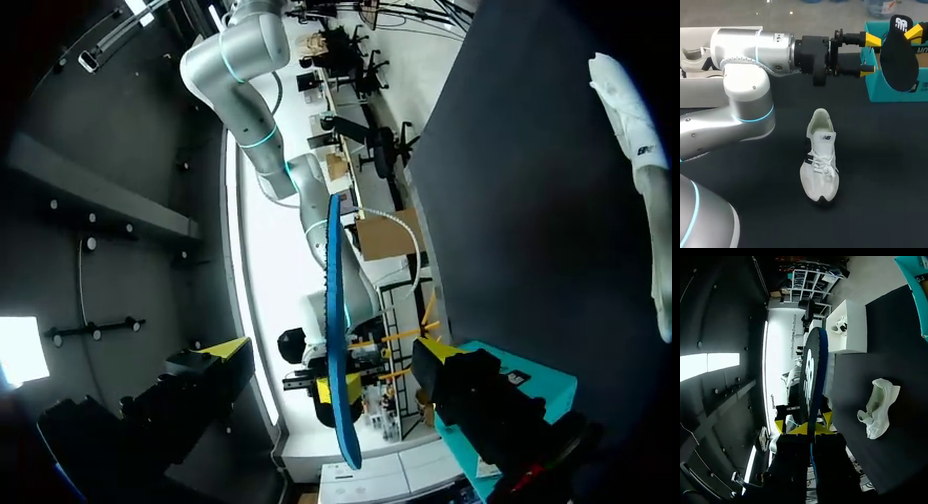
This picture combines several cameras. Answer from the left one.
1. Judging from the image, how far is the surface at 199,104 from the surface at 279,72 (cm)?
197.4
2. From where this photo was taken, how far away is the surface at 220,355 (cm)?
7.3
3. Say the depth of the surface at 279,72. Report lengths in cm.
365.2
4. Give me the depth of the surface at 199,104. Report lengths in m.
3.028
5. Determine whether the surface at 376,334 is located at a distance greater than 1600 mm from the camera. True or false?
true
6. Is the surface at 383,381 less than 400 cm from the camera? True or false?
true
